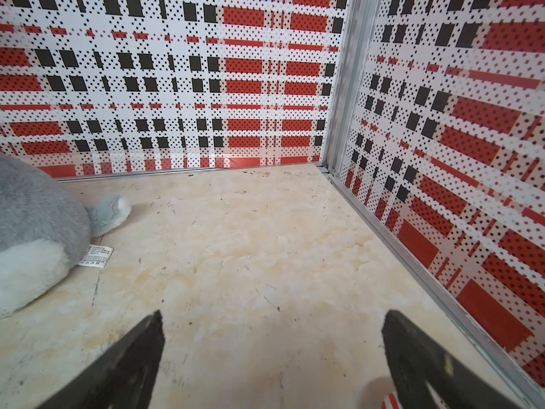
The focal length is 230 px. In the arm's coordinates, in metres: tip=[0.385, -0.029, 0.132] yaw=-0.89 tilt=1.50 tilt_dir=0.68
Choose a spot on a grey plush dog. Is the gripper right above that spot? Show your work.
Grey plush dog: pixel (17, 229)
Spot straight below the gripper: below the picture
Gap right in the picture ≈ -0.233 m
Gap up in the picture ≈ 0.113 m
Picture right, in the arm's axes = (cos(yaw), sin(yaw)) = (cos(-0.89), sin(-0.89)) = (0.629, -0.777)
Picture up, in the arm's axes = (-sin(yaw), cos(yaw)) = (0.777, 0.629)
Move = gap right × picture right + gap up × picture up = -0.233 × (0.629, -0.777) + 0.113 × (0.777, 0.629) = (-0.059, 0.252) m
Goal = tip + move = (0.385, -0.029) + (-0.059, 0.252) = (0.326, 0.223) m
Length of the move = √((-0.059)² + 0.252²) = 0.259 m
Lined up (within 0.02 m)? 0.259 ≥ 0.02, so no
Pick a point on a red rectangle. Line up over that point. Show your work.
Red rectangle: pixel (496, 320)
Spot straight below the gripper: below the picture
Gap right in the picture ≈ 0.256 m
Gap up in the picture ≈ 0.103 m
Picture right, in the arm's axes = (cos(yaw), sin(yaw)) = (cos(-0.89), sin(-0.89)) = (0.629, -0.777)
Picture up, in the arm's axes = (-sin(yaw), cos(yaw)) = (0.777, 0.629)
Move = gap right × picture right + gap up × picture up = 0.256 × (0.629, -0.777) + 0.103 × (0.777, 0.629) = (0.241, -0.134) m
Goal = tip + move = (0.385, -0.029) + (0.241, -0.134) = (0.626, -0.163) m
Length of the move = √(0.241² + (-0.134)²) = 0.276 m
Lined up to begin with (within 0.02 m)? 0.276 ≥ 0.02, so no
